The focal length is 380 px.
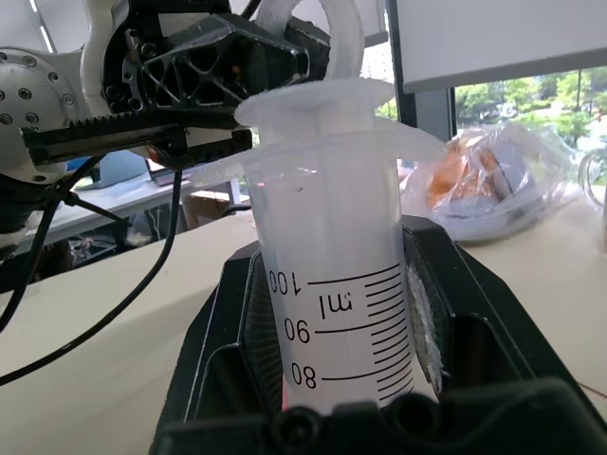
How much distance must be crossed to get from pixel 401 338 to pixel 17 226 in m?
0.24

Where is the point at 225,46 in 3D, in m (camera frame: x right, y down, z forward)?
(-0.019, -0.047, 0.096)

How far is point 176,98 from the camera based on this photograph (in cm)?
11.2

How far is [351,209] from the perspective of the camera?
75 millimetres

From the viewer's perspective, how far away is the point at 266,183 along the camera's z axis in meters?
0.08

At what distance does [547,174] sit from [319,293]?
408 mm

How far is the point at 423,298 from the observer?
74 millimetres

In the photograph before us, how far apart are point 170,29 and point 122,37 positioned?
2.5 centimetres

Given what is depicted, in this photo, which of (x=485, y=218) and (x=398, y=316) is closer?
(x=398, y=316)

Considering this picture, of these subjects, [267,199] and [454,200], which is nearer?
[267,199]

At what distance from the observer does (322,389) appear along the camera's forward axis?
0.08 m

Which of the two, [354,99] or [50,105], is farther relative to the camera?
[50,105]

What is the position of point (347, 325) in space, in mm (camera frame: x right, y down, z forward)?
(10, 21, 78)

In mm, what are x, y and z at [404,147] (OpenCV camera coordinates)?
(23, -17, 81)

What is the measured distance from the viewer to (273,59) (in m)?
0.10

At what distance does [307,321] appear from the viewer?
0.260ft

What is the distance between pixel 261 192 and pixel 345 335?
0.04m

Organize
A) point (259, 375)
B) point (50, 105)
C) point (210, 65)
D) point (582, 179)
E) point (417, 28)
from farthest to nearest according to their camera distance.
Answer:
point (417, 28)
point (582, 179)
point (50, 105)
point (210, 65)
point (259, 375)

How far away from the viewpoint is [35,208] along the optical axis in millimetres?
220

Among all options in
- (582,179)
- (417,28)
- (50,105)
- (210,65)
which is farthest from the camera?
(417,28)

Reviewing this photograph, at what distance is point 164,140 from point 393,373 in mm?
92

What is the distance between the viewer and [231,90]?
0.10m

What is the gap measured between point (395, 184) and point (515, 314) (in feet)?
0.11
